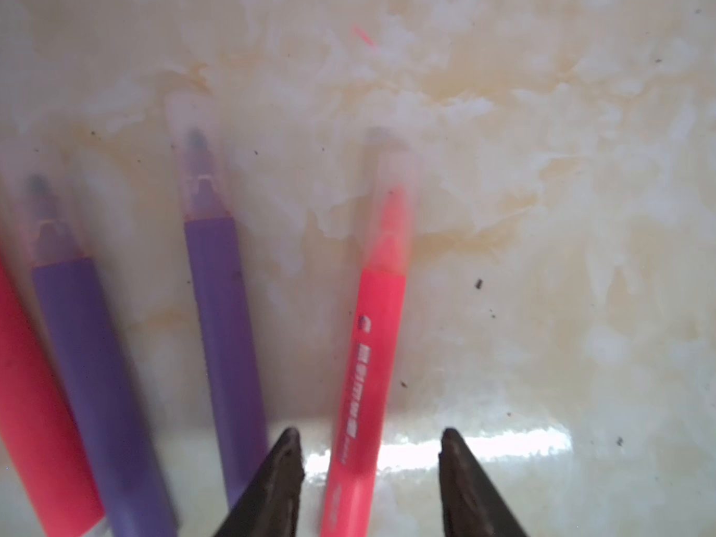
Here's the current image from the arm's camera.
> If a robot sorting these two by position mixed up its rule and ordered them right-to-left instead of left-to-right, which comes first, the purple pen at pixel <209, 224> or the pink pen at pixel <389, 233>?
the pink pen
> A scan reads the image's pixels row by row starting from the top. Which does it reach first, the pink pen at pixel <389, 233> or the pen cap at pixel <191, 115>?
the pen cap
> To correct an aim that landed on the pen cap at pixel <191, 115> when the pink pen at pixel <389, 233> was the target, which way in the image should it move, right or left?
right
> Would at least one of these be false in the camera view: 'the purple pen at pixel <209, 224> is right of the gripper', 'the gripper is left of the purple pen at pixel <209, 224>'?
yes
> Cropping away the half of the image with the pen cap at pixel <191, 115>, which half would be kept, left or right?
right
